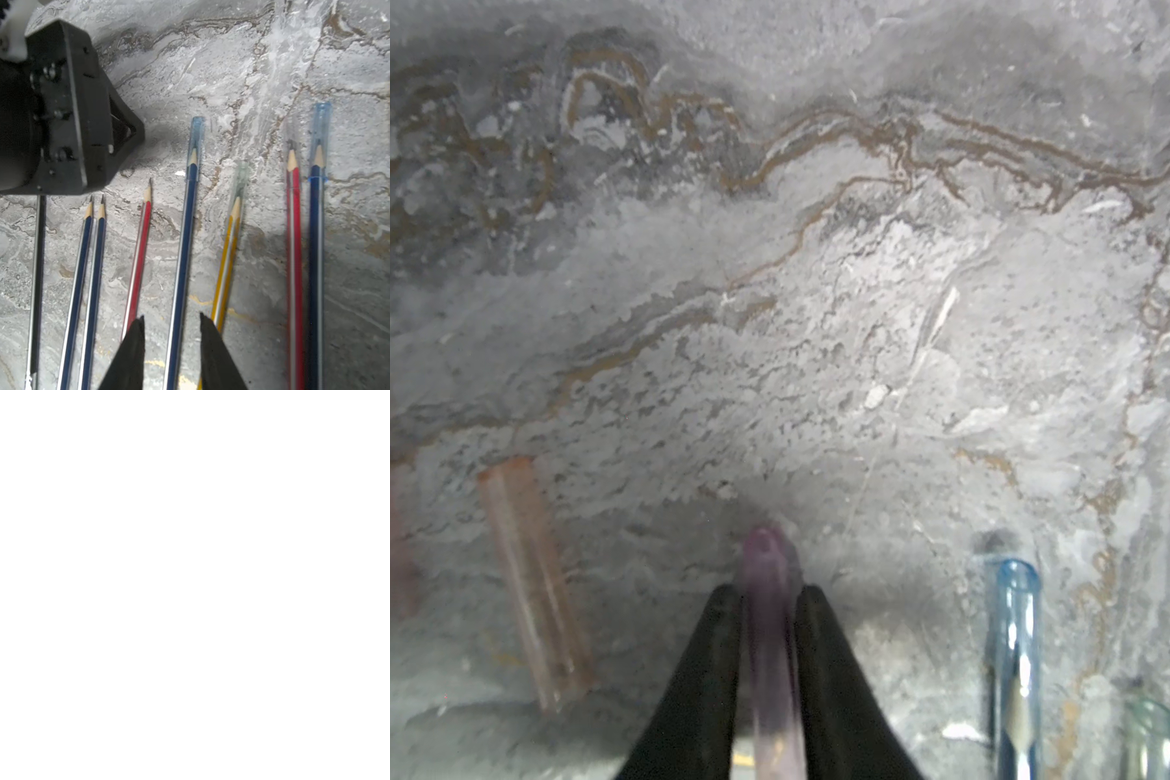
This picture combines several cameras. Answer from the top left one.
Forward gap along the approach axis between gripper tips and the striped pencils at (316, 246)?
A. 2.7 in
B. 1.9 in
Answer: B
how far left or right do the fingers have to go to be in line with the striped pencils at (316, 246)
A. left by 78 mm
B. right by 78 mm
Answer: B
